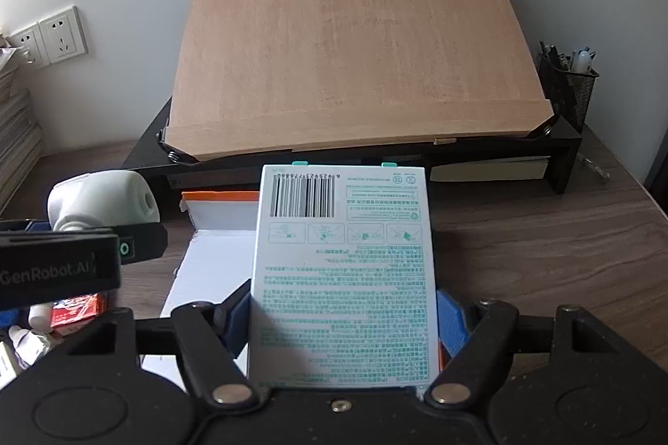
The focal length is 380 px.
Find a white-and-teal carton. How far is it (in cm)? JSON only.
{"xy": [345, 271], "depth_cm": 12.3}
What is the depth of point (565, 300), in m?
0.275
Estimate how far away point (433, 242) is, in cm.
34.2
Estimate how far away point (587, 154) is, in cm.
43.1
